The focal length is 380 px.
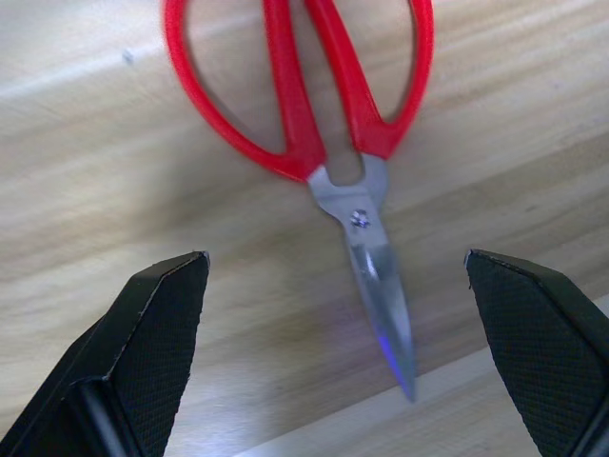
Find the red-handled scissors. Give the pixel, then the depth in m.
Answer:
(299, 124), 0.131 m

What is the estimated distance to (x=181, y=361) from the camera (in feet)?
0.274

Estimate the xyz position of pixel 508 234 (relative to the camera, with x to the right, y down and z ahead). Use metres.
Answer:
(0.077, 0.002, 0.139)

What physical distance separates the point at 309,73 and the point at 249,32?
2.5 centimetres

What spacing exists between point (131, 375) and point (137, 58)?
10.8 centimetres

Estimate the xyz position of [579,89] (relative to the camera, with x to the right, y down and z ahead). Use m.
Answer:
(0.107, -0.054, 0.143)

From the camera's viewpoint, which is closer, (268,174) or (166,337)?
(166,337)

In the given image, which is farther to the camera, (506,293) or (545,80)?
(545,80)

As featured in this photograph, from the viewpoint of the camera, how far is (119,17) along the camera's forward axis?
0.127m

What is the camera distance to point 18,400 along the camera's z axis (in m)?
0.120

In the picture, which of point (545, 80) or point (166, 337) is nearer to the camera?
point (166, 337)

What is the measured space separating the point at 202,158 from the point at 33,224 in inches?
2.31

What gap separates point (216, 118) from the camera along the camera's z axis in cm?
12.5

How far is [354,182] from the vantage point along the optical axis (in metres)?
0.134

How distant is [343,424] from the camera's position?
0.131 metres

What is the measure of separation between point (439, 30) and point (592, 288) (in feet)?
0.374

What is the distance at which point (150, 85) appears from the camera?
126 mm

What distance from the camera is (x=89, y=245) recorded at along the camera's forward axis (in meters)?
0.123
